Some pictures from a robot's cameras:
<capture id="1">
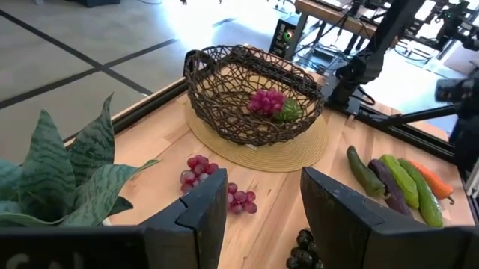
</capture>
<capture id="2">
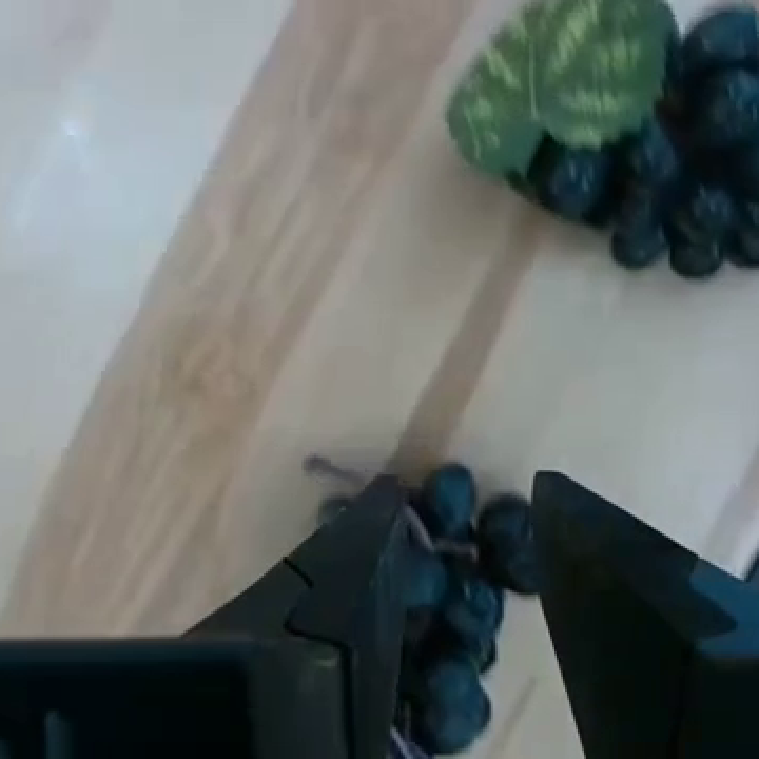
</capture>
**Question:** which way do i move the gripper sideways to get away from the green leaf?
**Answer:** left

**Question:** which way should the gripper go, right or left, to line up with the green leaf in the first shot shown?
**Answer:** left

